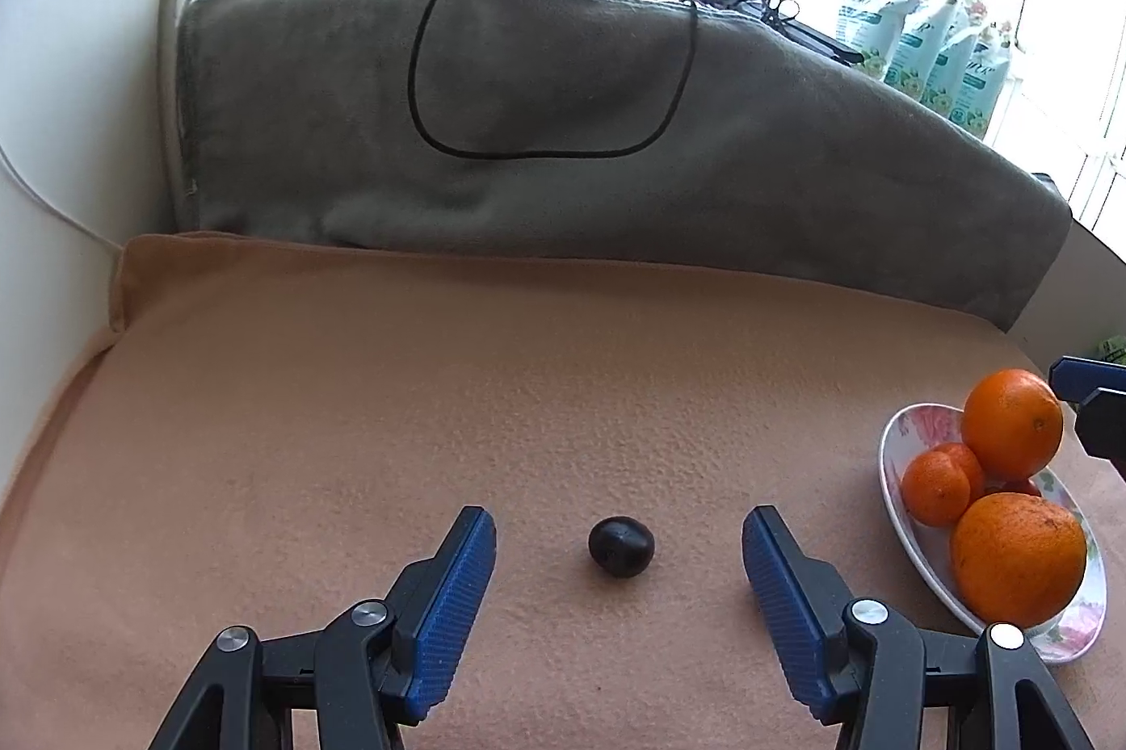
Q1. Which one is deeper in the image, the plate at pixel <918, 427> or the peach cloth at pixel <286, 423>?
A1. The plate.

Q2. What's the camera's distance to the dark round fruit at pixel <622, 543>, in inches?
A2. 6.8 inches.

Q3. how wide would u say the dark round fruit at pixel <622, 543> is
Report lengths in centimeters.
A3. 2.5 centimeters.

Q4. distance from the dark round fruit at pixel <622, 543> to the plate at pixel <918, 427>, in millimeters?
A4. 194 millimeters.

